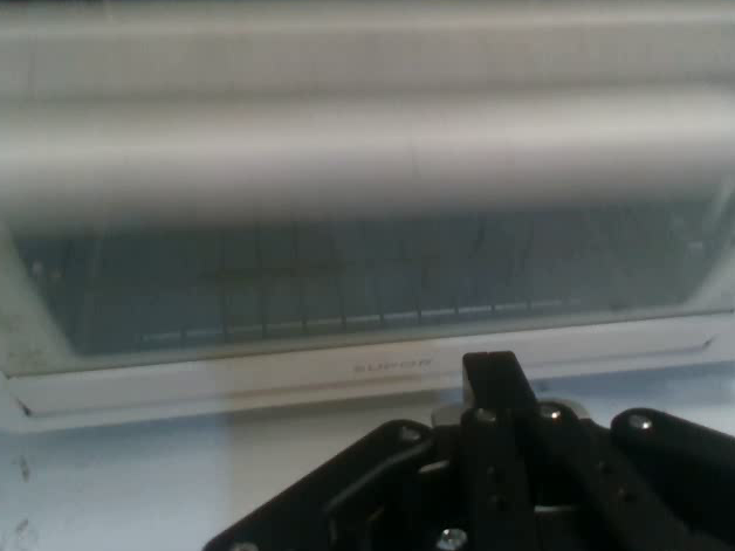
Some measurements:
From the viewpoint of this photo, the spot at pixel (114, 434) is 16.7 inches away.
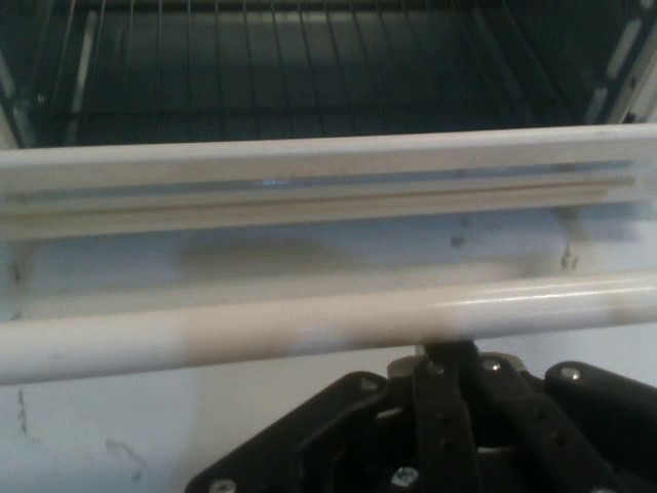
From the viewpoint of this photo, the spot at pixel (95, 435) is 13.9 inches away.
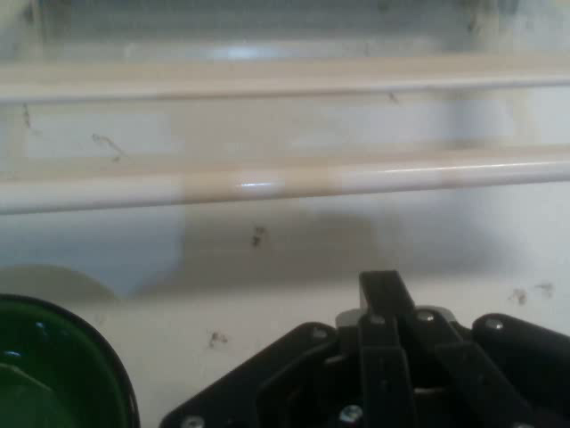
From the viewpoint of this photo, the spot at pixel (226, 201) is 9.8 inches away.
